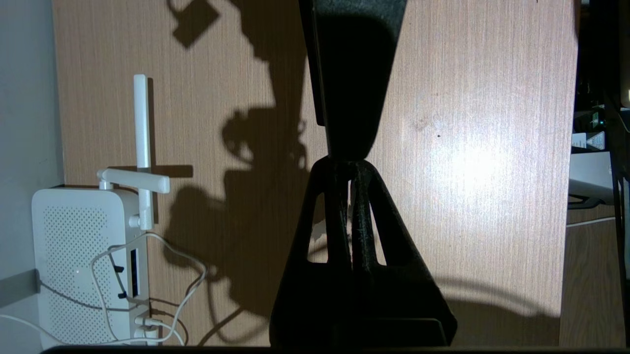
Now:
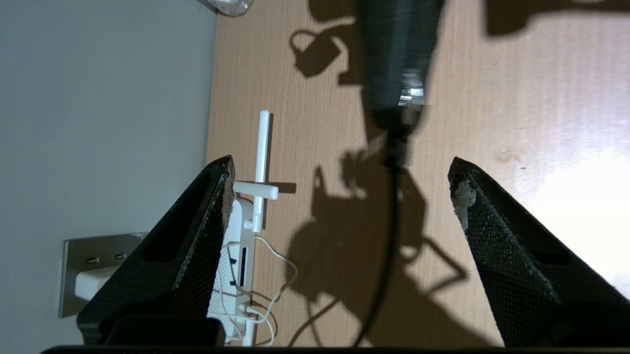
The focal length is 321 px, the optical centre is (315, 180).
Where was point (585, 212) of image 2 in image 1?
[493, 176]
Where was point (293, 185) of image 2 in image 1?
[189, 167]
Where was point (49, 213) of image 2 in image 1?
out of view
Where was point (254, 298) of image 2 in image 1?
[154, 306]
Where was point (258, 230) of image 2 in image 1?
[148, 226]
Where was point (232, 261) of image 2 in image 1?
[118, 269]
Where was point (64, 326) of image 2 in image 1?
out of view
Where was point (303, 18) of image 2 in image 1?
out of view
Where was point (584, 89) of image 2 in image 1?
[490, 54]
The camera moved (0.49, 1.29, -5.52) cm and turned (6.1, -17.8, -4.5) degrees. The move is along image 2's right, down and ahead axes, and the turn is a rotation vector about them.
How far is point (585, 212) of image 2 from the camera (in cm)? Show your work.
Match in image 1: (493, 176)
Lens distortion: small
With the camera's turn undone = (493, 176) rotated by (-6.1, 17.8, 4.5) degrees = (657, 237)
Parallax in x = 657 − 585 = 72 px
Pixels from centre = 657 − 315 = 342 px
Depth = (focal length × move right − pixels from centre × move ahead) / parallax = (321 × 0.49 − 342 × (-5.52)) / 72 = (157.29 − (-1887.84)) / 72 = 2045.13 / 72 = 28.4 cm
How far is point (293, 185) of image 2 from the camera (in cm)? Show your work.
Match in image 1: (189, 167)
Lens distortion: small
With the camera's turn undone = (189, 167) rotated by (-6.1, 17.8, 4.5) degrees = (295, 196)
Parallax in y = 196 − 185 = 11 px
Pixels from centre = 196 − 180 = 16 px
Depth = (focal length × move down − pixels from centre × move ahead) / parallax = (321 × 1.29 − 16 × (-5.52)) / 11 = (414.09 − (-88.32)) / 11 = 502.41 / 11 = 45.7 cm
